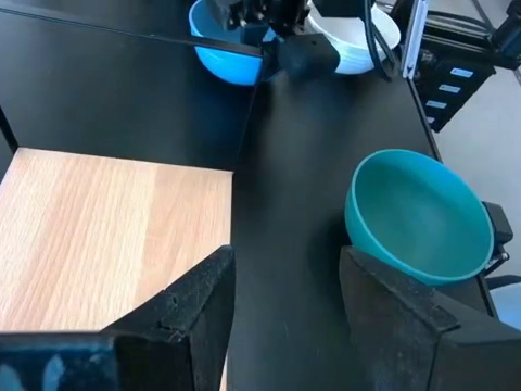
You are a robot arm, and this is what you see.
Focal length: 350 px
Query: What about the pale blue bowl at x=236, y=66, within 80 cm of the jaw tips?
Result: Yes
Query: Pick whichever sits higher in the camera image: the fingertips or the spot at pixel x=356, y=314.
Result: The fingertips
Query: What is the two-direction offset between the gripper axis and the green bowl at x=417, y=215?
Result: 17.3 cm right; 10.0 cm down
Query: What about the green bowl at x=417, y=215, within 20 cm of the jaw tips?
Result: No
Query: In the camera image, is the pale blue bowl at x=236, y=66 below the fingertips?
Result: No
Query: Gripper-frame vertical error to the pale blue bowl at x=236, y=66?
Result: 6.1 cm up
